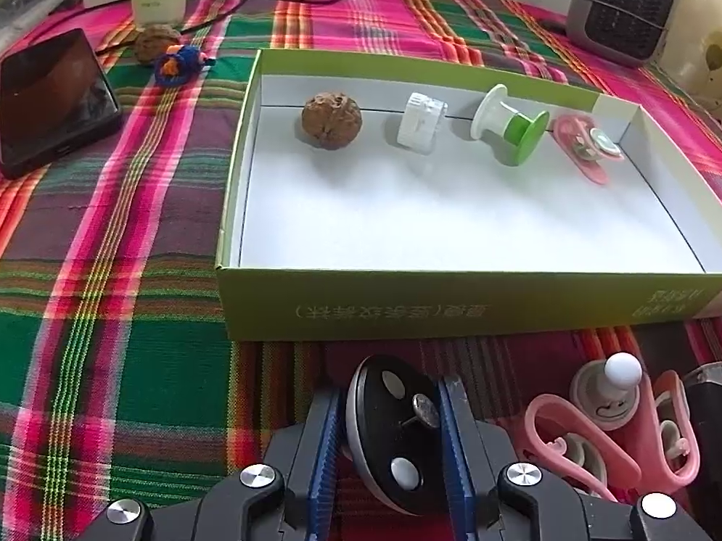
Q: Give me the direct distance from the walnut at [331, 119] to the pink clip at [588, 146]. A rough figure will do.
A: 14 centimetres
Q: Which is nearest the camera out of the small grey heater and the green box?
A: the green box
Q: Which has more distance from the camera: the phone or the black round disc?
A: the phone
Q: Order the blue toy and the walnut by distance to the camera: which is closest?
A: the walnut
